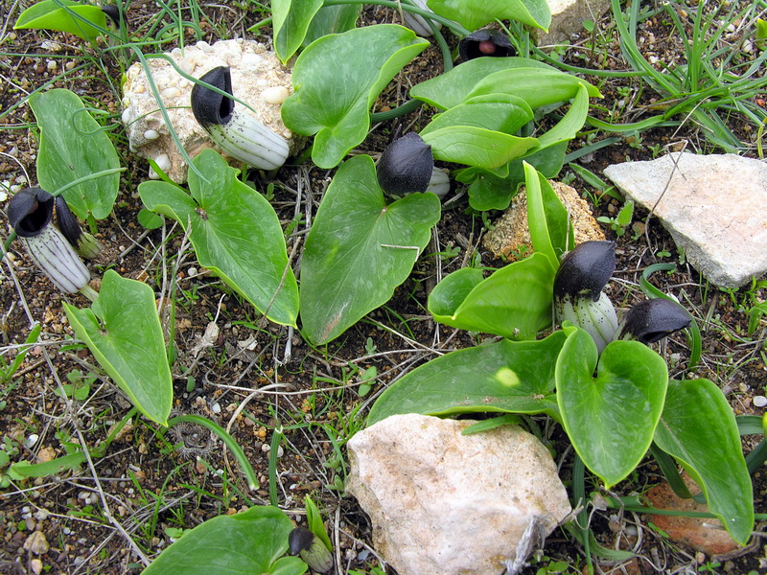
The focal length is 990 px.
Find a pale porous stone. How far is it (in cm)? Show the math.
Pixel: (177, 91)
Opposite edges: (126, 126), (287, 68)
Size in pixels = sqrt((287 - 126)^2 + (126 - 68)^2) = 171 px
Physical size ≈ 7.7 cm
Depth = focal length * physical size / size in pixels = 990 * 7.7 / 171 = 44.6 cm
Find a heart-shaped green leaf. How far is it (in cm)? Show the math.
Pixel: (478, 381)
Opposite edges: (375, 402), (553, 366)
Size in pixels = sqrt((553 - 375)^2 + (402 - 366)^2) = 182 px
Physical size ≈ 7.0 cm
Depth = focal length * physical size / size in pixels = 990 * 7.0 / 182 = 38.1 cm
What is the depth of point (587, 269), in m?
0.366
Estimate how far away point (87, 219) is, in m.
0.436
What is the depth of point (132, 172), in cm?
45.3
